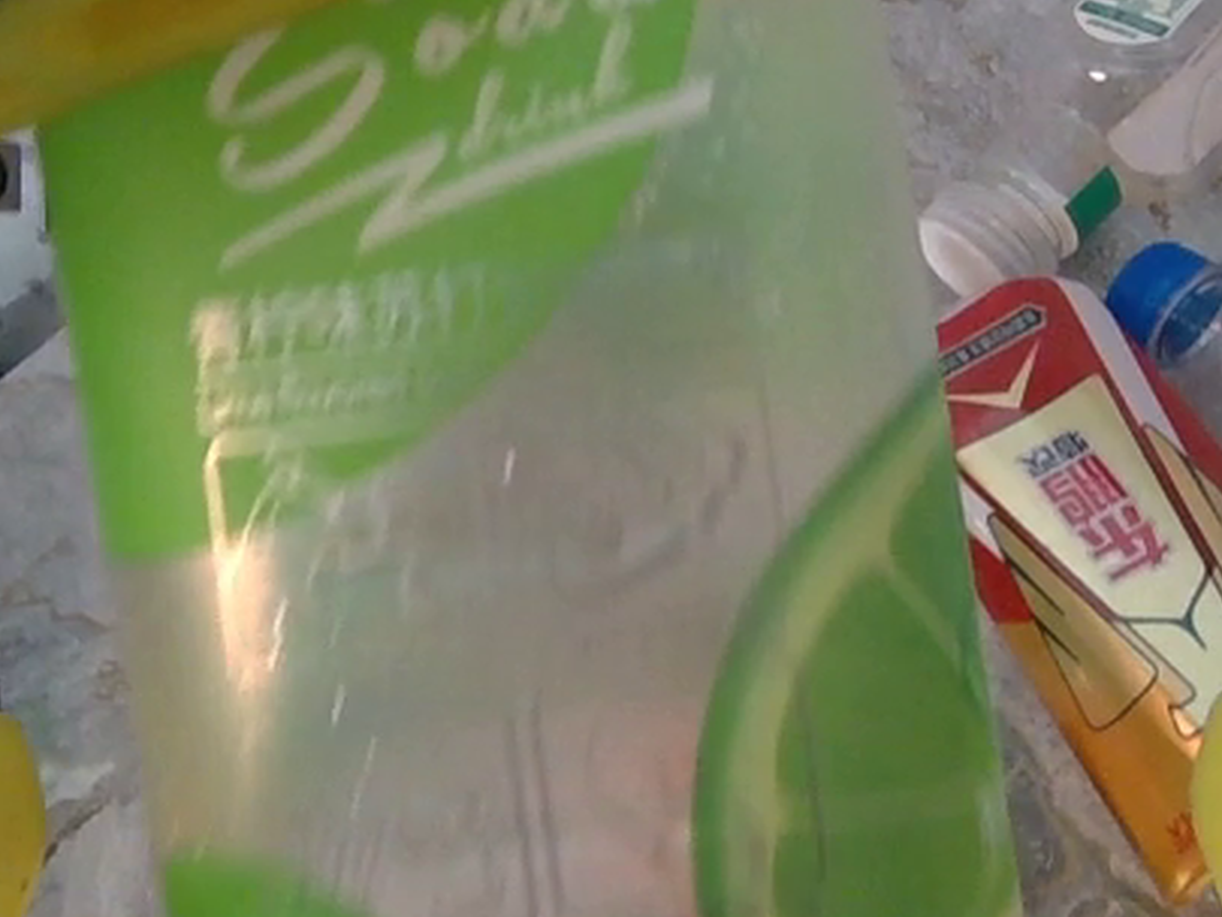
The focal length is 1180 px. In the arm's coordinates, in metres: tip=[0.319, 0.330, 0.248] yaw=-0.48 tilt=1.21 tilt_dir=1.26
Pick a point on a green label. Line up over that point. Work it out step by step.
Green label: at (321, 221)
Where the gripper would land: (617, 757)
Offset right in the image ~ 0.006 m (as if seen from straight overhead; perspective puts the point's pixel left of the landing spot)
Offset up in the image ~ 0.012 m
Image right, in the arm's axes = (cos(yaw), sin(yaw)) = (cos(-0.48), sin(-0.48)) = (0.887, -0.462)
Image up, in the arm's axes = (-sin(yaw), cos(yaw)) = (0.462, 0.887)
Move = offset right * image right + offset up * image up = 0.006 * (0.887, -0.462) + 0.012 * (0.462, 0.887) = (0.011, 0.008) m
Goal = tip + move = (0.319, 0.330) + (0.011, 0.008) = (0.330, 0.338) m
Distance to move = sqrt(0.011**2 + 0.008**2) = 0.014 m
Lined up before the move (within 0.02 m)? 0.014 < 0.02, so yes
